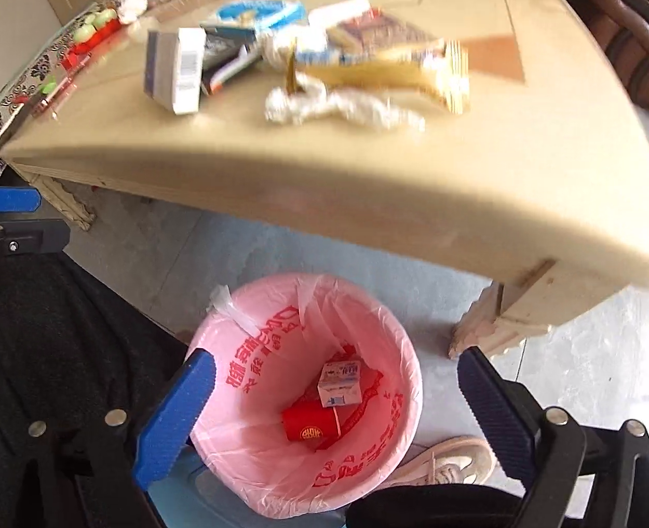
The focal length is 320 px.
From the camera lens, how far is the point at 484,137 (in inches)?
5.89

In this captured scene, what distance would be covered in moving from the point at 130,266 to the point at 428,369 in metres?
0.777

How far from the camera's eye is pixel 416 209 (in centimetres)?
15.6

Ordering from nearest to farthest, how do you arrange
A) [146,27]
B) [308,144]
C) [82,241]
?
1. [308,144]
2. [146,27]
3. [82,241]

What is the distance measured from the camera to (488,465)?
38.5 centimetres

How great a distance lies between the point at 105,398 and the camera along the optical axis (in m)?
0.251

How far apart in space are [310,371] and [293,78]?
47.7 centimetres

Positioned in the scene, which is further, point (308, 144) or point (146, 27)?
point (146, 27)

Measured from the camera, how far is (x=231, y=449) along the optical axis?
1.046 feet

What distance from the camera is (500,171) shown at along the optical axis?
13.9 centimetres

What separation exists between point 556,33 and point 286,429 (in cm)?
64.9

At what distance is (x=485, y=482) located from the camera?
1.346 feet

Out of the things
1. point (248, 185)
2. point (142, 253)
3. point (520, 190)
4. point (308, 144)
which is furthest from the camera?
point (142, 253)

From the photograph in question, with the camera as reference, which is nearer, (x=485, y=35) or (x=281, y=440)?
(x=485, y=35)

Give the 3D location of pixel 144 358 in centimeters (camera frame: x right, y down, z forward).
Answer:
(-21.3, 11.1, 32.2)

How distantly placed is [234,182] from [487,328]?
1.011 feet

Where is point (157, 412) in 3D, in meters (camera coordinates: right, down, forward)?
(-0.048, 0.042, 0.075)

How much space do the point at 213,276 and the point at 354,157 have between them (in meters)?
0.608

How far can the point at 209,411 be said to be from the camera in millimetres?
333

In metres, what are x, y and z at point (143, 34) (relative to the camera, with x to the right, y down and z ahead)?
(-0.322, -0.401, 0.383)

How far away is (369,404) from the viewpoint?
1.532ft

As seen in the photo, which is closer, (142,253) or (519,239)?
(519,239)

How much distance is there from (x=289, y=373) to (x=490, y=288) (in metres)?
0.345
